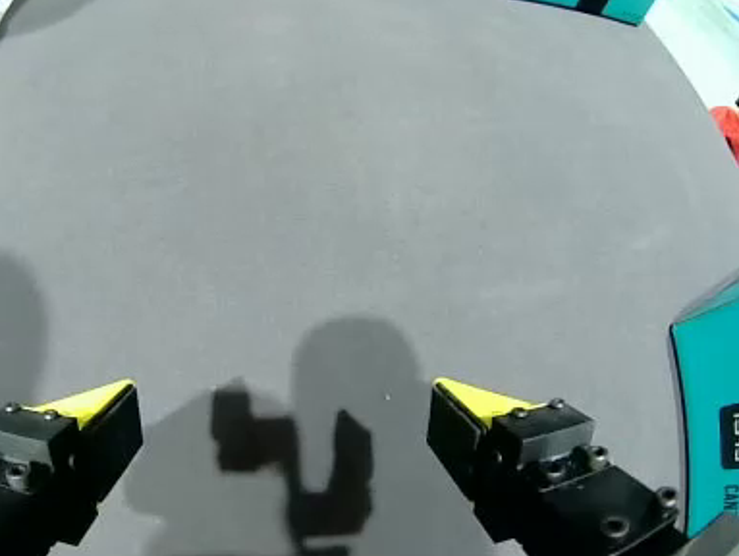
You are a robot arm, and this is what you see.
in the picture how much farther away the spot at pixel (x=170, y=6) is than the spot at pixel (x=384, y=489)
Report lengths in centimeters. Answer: approximately 8.5 centimetres
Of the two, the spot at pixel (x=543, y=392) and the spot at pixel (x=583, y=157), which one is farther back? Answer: the spot at pixel (x=583, y=157)
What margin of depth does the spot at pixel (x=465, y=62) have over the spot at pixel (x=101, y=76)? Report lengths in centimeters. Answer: approximately 7.0 centimetres
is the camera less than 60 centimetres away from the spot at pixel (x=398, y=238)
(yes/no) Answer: yes
